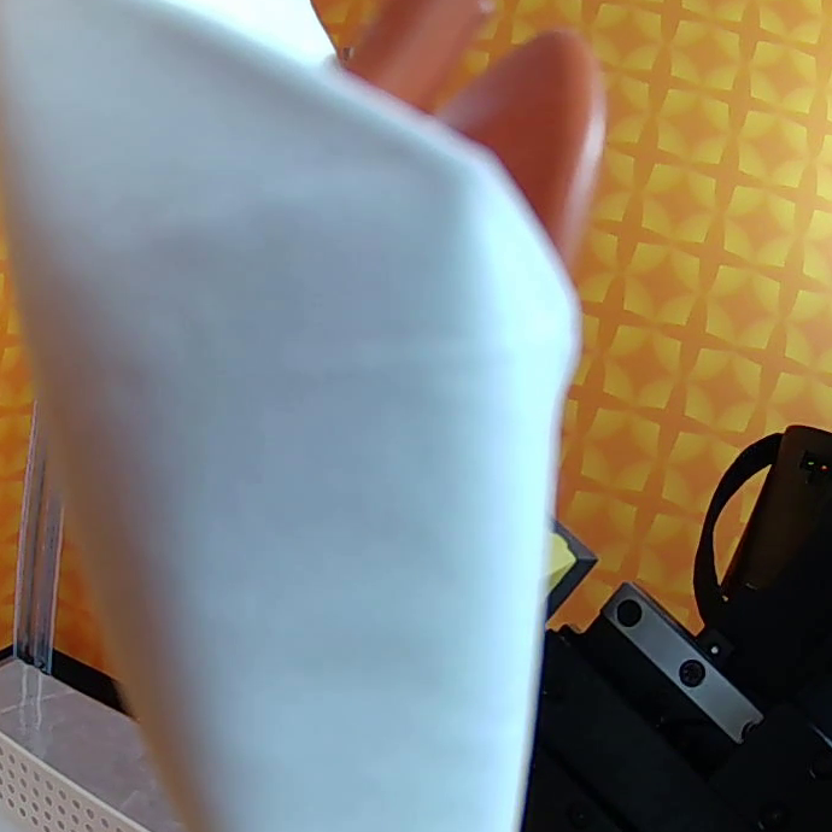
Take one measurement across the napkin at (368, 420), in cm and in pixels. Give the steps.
Physical size ~ 2.9 cm
Endpoints: (63, 495), (569, 371)
Size in pixels = sqrt((569 - 63)**2 + (495 - 371)**2) = 521 px
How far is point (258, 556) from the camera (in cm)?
4.2
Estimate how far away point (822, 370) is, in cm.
60.6
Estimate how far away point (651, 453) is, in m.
0.668
